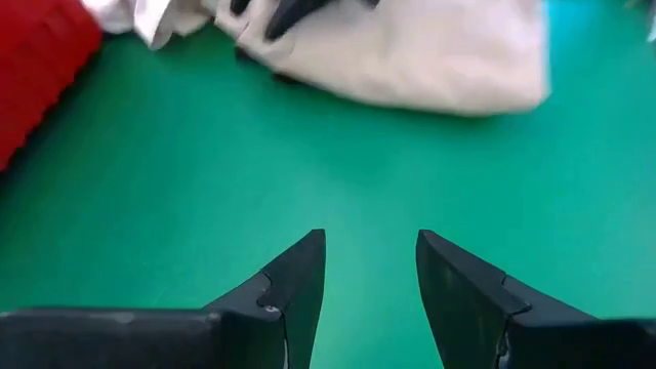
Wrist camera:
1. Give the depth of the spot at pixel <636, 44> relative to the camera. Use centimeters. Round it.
I'd say 38 cm.
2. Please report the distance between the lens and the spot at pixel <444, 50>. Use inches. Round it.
Roughly 12 in from the viewpoint.
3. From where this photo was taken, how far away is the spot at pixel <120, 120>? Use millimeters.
Estimated at 399 mm.
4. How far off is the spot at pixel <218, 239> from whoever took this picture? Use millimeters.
About 306 mm from the camera.
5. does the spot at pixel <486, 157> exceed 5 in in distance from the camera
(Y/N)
Y.
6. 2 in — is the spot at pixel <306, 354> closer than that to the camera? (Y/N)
N.
